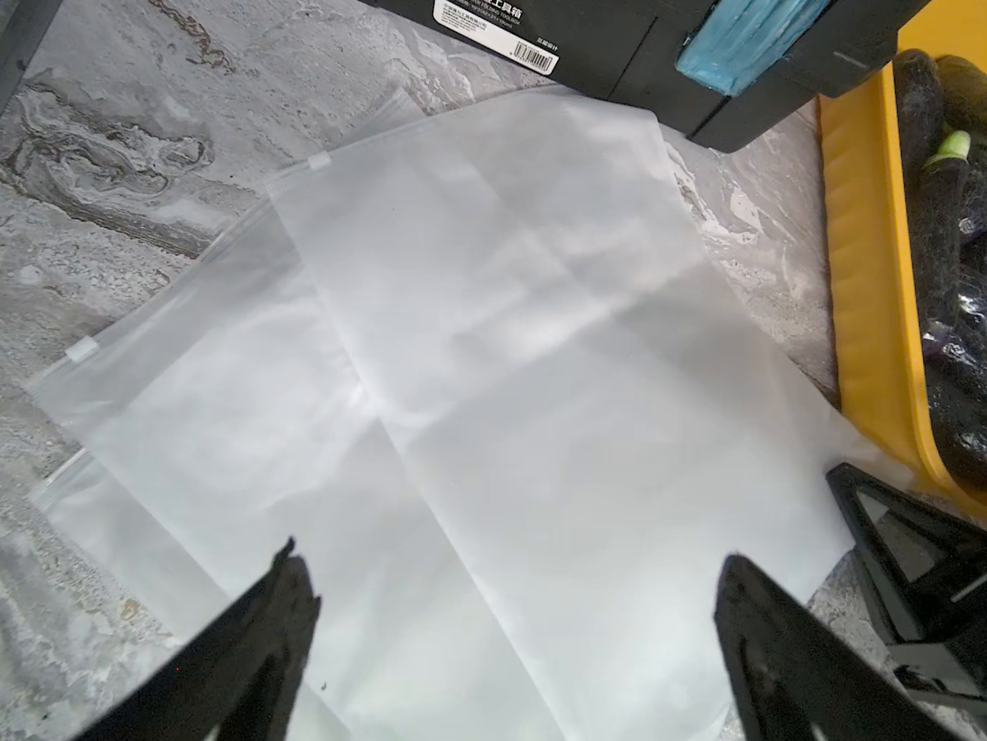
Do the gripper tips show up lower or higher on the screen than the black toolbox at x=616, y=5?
The gripper tips are lower in the image.

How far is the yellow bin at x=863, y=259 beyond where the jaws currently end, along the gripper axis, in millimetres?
The fingertips would draw even with the yellow bin at x=863, y=259 after a forward move of 231 mm.

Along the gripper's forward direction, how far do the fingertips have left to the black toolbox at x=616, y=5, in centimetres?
In the pointing direction, the distance still to close between the jaws and the black toolbox at x=616, y=5 is 23.0 cm.

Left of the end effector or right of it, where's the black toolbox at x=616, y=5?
With respect to the fingers, the black toolbox at x=616, y=5 is located on the right.

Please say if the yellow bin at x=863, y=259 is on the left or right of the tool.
To grasp the yellow bin at x=863, y=259, the jaws have to slide right.

